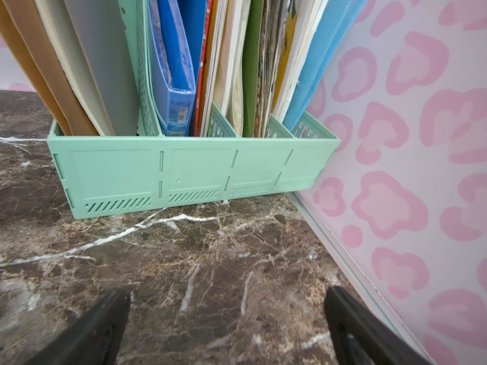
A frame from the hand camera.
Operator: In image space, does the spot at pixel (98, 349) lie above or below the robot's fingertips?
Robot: The spot at pixel (98, 349) appears below the robot's fingertips in the image.
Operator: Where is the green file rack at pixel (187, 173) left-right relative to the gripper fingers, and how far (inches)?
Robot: Approximately 1.6 in to the left.
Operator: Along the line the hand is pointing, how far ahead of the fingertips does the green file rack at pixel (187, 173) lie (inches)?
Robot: 5.5 in along the approach axis.
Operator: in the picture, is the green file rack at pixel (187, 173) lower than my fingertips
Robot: No.
